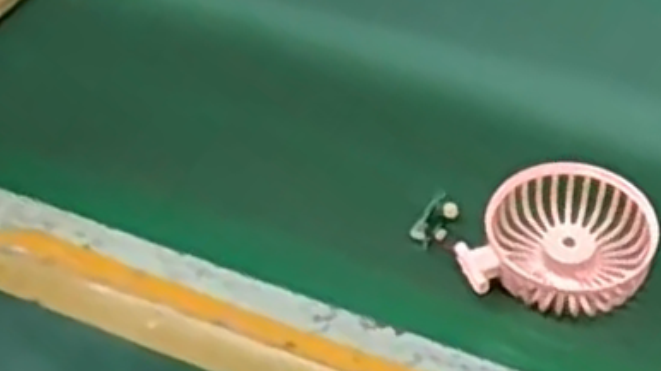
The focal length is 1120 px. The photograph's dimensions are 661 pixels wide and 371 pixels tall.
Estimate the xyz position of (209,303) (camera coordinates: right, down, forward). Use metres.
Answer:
(-0.064, 0.063, 0.609)

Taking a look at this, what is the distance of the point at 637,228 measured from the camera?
1.987ft

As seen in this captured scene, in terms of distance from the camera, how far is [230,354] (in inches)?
22.98

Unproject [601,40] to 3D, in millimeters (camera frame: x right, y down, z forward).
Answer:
(209, -112, 847)

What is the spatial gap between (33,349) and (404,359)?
198 mm

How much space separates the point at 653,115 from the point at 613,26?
75 mm

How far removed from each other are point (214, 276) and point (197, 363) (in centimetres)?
5.6

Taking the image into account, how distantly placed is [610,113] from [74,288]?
1.456ft

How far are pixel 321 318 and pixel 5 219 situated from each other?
7.87 inches

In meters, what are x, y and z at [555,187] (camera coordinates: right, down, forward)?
(0.126, 0.001, 0.620)

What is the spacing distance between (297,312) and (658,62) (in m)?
0.388

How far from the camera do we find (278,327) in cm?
58.9

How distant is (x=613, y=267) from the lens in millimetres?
600

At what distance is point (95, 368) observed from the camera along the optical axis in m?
0.596

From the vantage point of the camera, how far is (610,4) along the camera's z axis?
32.80 inches

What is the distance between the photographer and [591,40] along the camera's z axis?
85.0 cm

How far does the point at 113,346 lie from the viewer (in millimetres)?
602

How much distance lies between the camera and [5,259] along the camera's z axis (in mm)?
642
